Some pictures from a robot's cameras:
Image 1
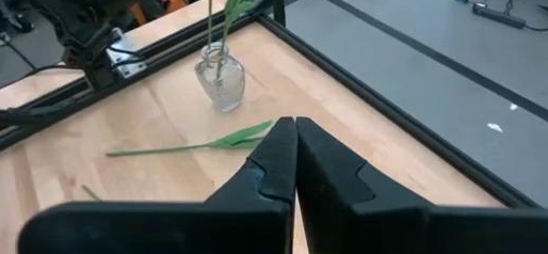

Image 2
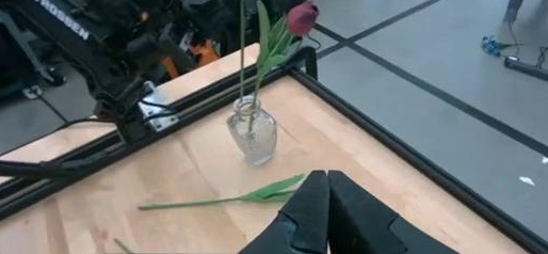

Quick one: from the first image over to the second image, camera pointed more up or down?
up
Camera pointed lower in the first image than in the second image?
yes
